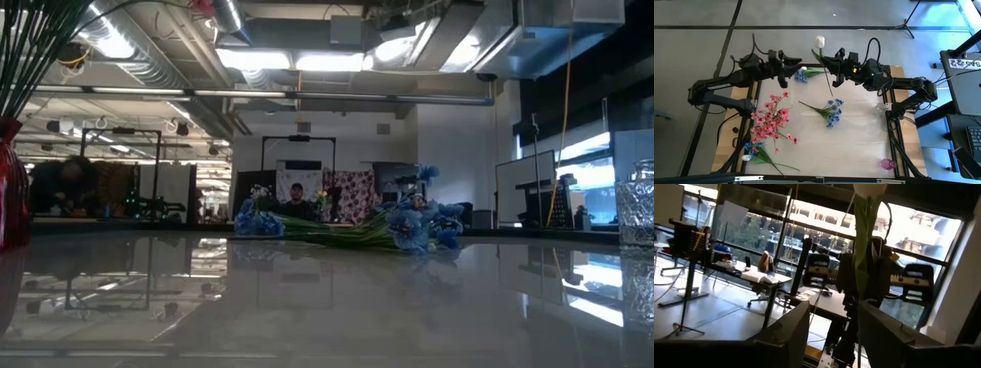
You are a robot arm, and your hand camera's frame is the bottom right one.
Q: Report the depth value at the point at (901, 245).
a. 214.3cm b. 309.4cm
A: b
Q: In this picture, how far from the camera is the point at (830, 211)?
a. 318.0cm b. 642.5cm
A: a
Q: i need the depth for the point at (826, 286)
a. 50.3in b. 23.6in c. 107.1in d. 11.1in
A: d
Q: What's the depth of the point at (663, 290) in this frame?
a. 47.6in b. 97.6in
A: b
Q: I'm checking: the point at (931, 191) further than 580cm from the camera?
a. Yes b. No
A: b
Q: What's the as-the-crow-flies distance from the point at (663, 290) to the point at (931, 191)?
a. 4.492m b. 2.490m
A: a
